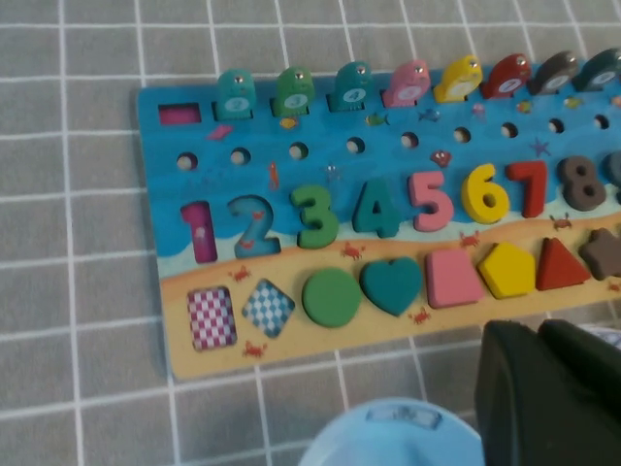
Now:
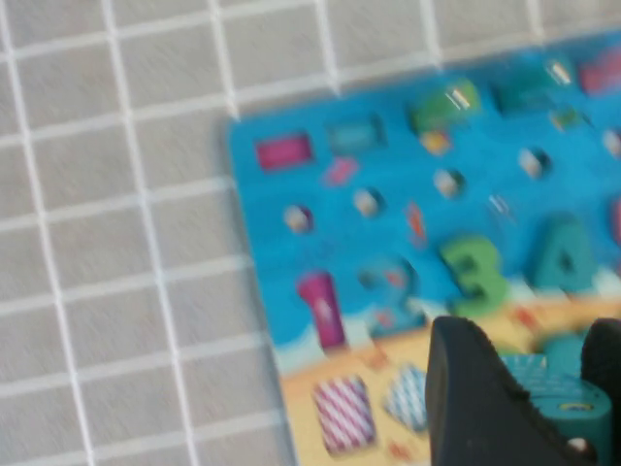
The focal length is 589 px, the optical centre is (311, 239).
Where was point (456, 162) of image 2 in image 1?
[301, 136]
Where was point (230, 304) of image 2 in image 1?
[124, 221]
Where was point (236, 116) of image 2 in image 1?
[146, 90]
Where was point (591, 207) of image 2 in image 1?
[392, 178]
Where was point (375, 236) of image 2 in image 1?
[243, 181]
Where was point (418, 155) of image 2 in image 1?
[277, 131]
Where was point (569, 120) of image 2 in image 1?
[378, 122]
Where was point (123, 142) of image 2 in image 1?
[54, 96]
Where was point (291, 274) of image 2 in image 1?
[177, 201]
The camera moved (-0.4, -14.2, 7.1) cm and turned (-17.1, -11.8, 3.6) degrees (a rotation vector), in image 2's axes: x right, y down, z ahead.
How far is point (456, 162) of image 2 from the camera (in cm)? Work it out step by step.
Match in image 1: (301, 136)
Lens distortion: small
Without the rotation = (301, 136) rotated by (17.1, 11.8, -3.6) degrees = (417, -69)
Shift in y = -69 − 162 = -231 px
Pixels from centre = -69 − 239 = -308 px
Depth = (focal length × move down − pixels from centre × move ahead) / shift = (589 × (-14.2) − (-308) × 7.1) / (-231) = (-8363.8 − (-2186.8)) / (-231) = -6177 / (-231) = 26.7 cm
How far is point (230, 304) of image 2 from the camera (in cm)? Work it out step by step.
Match in image 1: (124, 221)
Lens distortion: small
Without the rotation = (124, 221) rotated by (17.1, 11.8, -3.6) degrees = (239, 51)
Shift in y = 51 − 304 = -253 px
Pixels from centre = 51 − 239 = -188 px
Depth = (focal length × move down − pixels from centre × move ahead) / shift = (589 × (-14.2) − (-188) × 7.1) / (-253) = (-8363.8 − (-1334.8)) / (-253) = -7029 / (-253) = 27.8 cm
